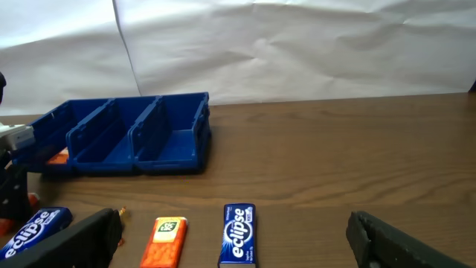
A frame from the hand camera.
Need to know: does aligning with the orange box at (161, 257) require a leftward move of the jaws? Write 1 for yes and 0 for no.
1
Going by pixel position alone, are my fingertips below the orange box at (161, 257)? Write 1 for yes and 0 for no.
0
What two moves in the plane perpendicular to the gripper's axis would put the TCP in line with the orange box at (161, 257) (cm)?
8.1 left, 15.8 down
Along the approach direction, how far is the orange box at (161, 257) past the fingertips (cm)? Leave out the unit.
8.9
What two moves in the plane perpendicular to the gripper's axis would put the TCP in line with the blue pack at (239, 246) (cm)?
0.1 right, 13.7 down
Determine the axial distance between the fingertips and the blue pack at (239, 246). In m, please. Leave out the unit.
0.088
